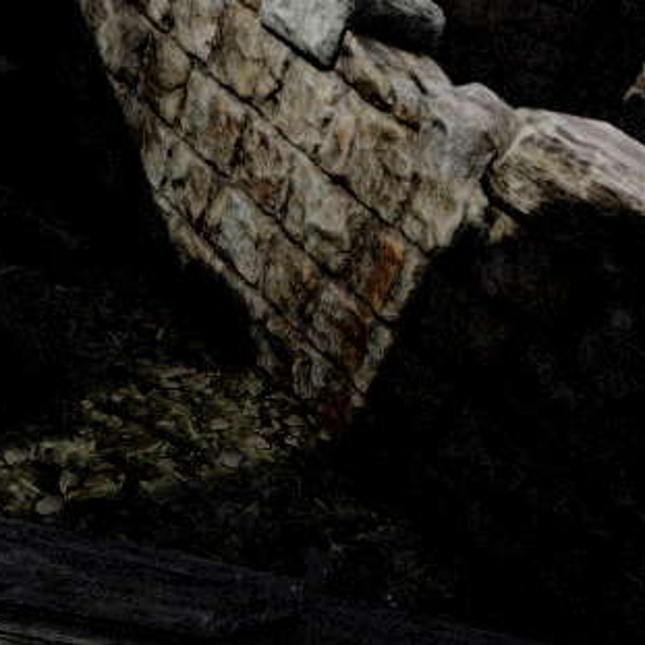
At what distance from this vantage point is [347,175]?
3925 mm

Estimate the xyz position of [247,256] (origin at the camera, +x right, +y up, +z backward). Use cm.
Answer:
(-46, 41, -461)

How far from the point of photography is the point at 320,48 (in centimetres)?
391

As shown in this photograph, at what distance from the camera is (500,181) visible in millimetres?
3199

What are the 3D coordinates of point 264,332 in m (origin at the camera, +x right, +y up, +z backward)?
(-0.36, -0.09, -4.60)

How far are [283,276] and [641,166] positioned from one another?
224cm

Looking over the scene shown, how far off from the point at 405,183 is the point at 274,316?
1334 millimetres

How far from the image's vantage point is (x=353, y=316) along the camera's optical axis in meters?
4.03

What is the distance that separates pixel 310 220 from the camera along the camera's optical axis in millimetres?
4169

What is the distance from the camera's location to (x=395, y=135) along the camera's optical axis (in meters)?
3.66

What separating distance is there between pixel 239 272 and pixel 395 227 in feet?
4.49

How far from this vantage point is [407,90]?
148 inches

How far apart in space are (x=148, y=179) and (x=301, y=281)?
1.70 m

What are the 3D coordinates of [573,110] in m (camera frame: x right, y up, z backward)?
(4.54, 3.71, -12.12)

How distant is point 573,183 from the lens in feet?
9.68

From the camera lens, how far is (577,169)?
2932mm

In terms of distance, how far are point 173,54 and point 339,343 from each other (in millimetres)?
2275

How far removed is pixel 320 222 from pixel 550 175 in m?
1.50
